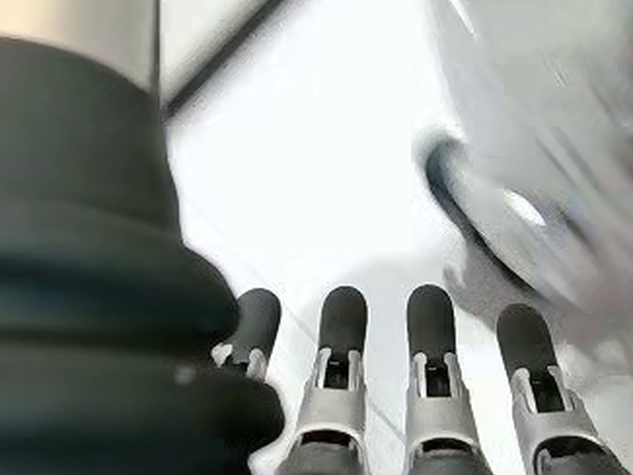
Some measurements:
- Estimate the distance from the camera to point (186, 24).
- 25.3 in
- what is distance of point (374, 400) to the camera
- 25.2 in
- whats closer to the camera point (602, 403) or point (314, 92)
- point (602, 403)
